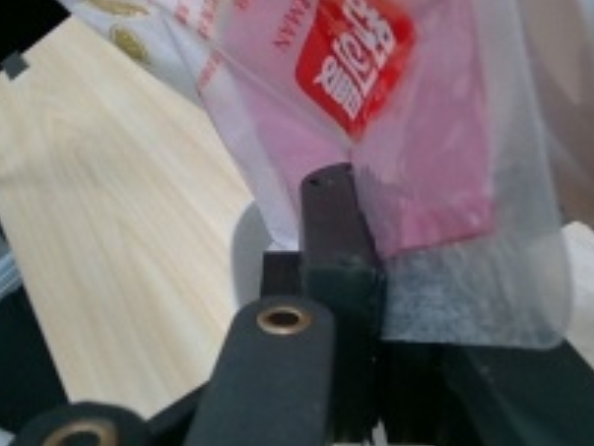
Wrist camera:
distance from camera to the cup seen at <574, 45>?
95 mm
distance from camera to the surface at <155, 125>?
428 mm
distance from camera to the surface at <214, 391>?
62 mm
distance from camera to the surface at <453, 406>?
73 mm
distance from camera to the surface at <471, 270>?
73 mm
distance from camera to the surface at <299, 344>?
69 mm
